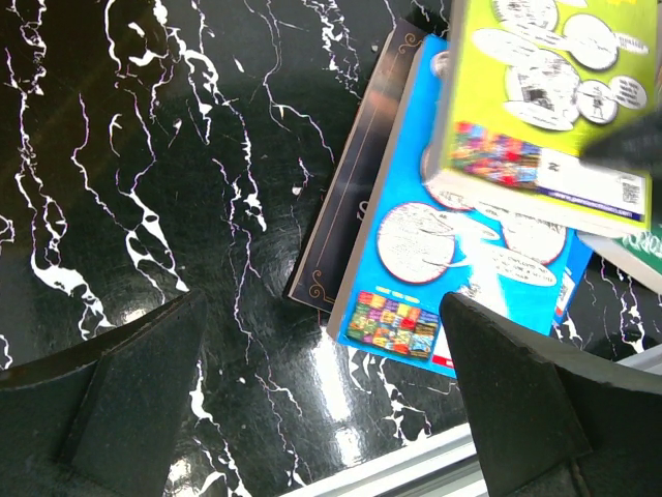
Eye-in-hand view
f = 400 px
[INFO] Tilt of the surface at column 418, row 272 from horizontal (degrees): 2
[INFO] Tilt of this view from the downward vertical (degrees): 13
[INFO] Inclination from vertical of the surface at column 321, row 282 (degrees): 85
